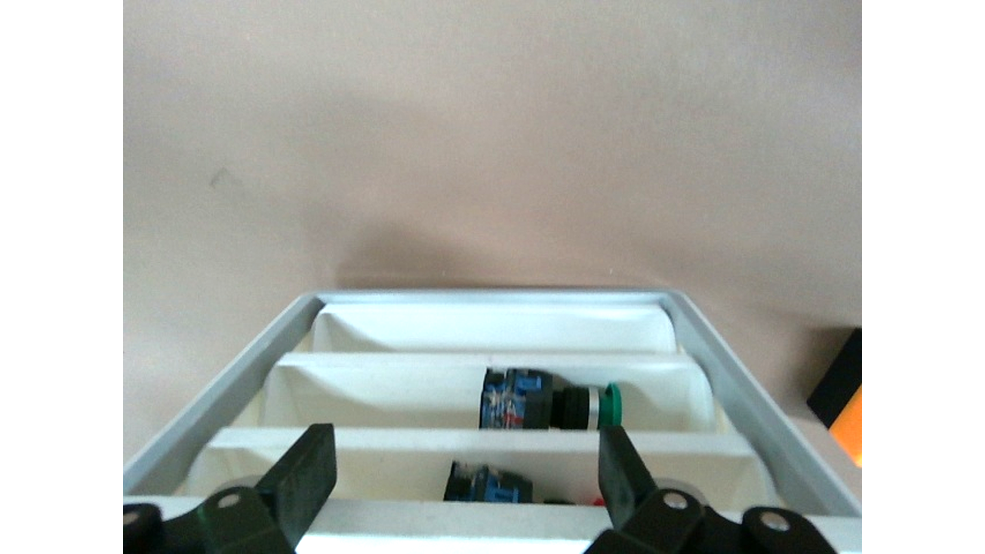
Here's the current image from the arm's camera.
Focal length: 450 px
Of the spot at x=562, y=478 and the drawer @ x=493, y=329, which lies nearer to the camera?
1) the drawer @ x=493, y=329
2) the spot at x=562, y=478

2) the spot at x=562, y=478

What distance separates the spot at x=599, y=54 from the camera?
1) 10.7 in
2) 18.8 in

1) 10.7 in

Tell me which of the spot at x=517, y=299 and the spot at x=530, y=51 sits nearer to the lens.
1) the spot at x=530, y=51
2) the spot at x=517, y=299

1) the spot at x=530, y=51

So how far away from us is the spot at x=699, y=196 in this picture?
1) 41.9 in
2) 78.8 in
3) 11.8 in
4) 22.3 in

3) 11.8 in

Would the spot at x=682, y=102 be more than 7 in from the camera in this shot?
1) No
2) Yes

2) Yes

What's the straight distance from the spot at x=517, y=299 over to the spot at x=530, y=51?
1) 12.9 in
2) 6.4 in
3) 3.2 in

2) 6.4 in

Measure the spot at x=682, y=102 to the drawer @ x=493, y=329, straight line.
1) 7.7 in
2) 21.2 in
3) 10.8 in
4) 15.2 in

1) 7.7 in

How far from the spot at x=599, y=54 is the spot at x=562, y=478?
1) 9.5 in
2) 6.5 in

1) 9.5 in

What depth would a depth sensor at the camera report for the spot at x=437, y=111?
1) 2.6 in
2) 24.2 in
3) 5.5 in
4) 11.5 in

4) 11.5 in

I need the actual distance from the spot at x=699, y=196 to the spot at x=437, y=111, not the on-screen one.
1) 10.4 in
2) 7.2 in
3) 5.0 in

2) 7.2 in

